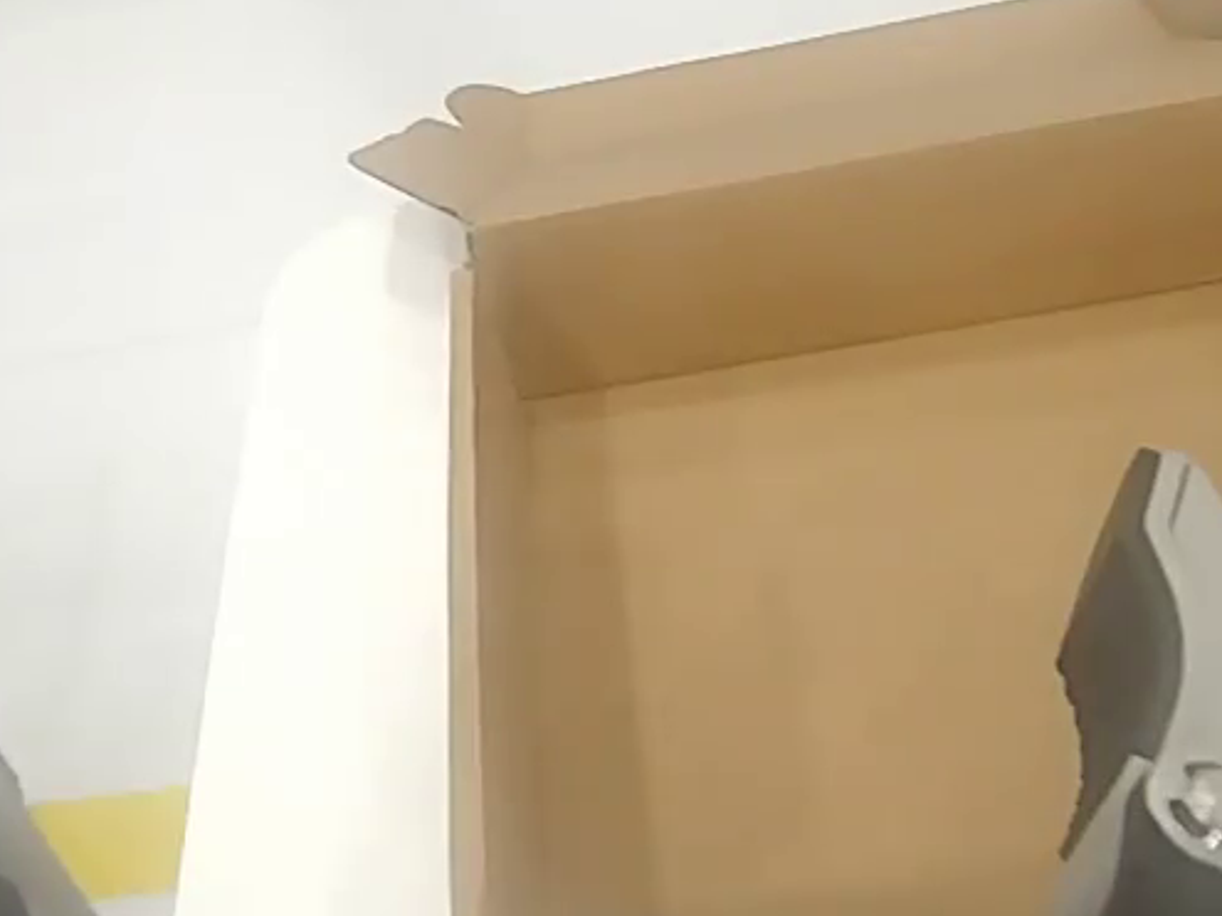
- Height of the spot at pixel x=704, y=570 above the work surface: 0.0 inches
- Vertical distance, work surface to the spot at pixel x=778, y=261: 1.4 inches
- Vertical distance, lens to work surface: 12.4 inches
